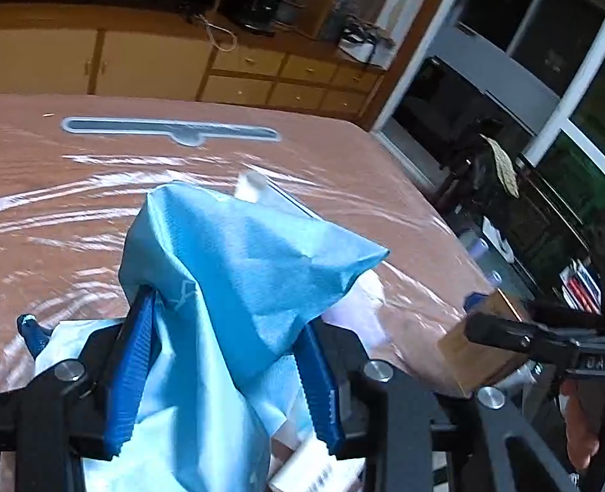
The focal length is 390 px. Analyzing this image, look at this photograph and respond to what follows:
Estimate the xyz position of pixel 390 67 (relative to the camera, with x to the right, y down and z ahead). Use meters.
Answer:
(0.694, -1.262, 2.599)

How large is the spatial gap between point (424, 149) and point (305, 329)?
335.3cm

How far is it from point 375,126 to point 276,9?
49.75 inches

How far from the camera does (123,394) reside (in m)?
0.073

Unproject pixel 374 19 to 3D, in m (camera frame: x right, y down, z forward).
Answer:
(0.608, -1.631, 2.527)

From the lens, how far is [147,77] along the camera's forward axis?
62.17 inches

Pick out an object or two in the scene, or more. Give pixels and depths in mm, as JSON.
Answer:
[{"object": "TV cabinet", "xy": [34, 58], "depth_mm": 1157}, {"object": "crumpled blue drawstring bag", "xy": [225, 299], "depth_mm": 100}]

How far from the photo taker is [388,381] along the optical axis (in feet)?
0.263

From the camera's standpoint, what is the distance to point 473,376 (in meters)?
0.231

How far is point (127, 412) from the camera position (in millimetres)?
73

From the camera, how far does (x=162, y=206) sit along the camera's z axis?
106mm

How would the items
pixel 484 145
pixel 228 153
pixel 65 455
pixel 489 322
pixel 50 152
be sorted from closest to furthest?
pixel 65 455, pixel 489 322, pixel 50 152, pixel 228 153, pixel 484 145

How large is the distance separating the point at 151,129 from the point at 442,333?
0.377m

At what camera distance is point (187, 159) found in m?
0.379

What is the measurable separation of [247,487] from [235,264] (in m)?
0.063

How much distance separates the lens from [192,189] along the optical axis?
0.108m

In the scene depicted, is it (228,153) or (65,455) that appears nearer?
(65,455)

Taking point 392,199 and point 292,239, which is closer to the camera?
point 292,239
